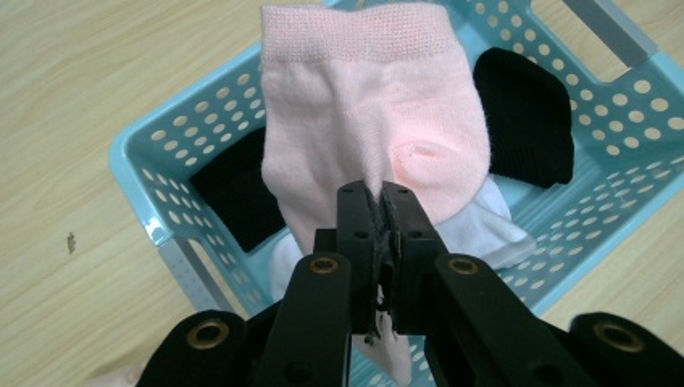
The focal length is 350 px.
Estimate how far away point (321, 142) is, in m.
0.133
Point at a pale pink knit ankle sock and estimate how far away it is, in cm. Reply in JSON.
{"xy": [371, 113], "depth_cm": 12.0}
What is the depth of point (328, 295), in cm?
6.3
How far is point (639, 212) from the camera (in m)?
0.188
